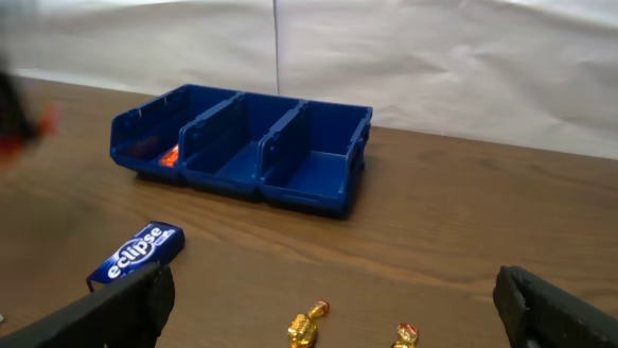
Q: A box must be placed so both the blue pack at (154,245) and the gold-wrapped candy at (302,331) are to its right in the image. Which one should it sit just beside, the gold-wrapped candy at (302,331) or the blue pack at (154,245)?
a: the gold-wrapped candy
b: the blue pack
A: b
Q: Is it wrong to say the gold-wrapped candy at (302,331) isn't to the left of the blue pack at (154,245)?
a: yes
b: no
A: b
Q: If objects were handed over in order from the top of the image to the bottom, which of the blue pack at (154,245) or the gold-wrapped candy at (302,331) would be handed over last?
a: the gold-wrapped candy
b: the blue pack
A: a
